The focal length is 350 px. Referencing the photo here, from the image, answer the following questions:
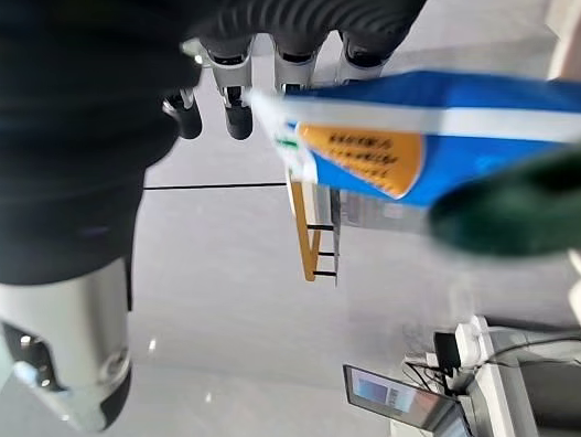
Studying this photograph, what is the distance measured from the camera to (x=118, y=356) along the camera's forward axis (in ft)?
0.310

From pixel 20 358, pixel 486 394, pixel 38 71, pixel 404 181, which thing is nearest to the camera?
pixel 38 71

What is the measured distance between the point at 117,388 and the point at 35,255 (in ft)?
0.197

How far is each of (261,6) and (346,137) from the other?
4.6cm

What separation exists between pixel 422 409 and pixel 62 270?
100.9 centimetres

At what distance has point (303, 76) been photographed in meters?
0.156

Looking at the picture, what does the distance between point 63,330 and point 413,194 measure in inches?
3.91

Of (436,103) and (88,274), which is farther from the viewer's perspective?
(436,103)

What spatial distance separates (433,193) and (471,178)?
1.0 centimetres

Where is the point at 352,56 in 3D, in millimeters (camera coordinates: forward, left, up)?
(122, -21, 55)

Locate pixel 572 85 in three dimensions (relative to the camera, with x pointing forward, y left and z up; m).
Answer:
(0.093, -0.070, 0.033)

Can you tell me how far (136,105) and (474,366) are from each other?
87.6cm

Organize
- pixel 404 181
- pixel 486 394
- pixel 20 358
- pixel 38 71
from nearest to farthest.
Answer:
pixel 38 71 < pixel 20 358 < pixel 404 181 < pixel 486 394

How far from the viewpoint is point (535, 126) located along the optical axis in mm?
91

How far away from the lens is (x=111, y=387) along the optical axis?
99 mm

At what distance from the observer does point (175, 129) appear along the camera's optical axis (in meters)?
0.075

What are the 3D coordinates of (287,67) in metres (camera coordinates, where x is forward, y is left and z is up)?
(0.147, 0.002, 0.063)

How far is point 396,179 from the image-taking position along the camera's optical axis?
11.0 cm

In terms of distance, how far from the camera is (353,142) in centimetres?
10.9

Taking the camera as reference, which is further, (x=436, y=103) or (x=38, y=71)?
(x=436, y=103)

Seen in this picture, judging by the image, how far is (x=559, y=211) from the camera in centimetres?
9.2

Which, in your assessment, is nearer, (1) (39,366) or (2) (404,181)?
(1) (39,366)

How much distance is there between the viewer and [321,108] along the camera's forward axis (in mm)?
109
